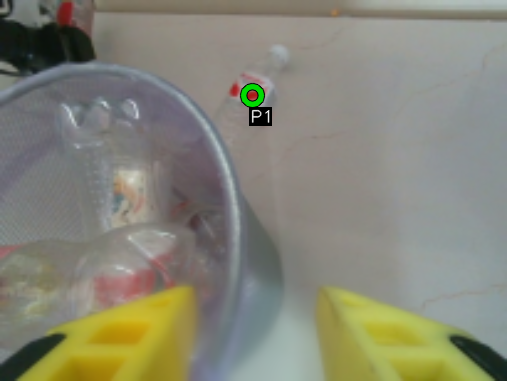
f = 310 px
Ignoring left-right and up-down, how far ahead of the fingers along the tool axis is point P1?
Something like 15 inches.
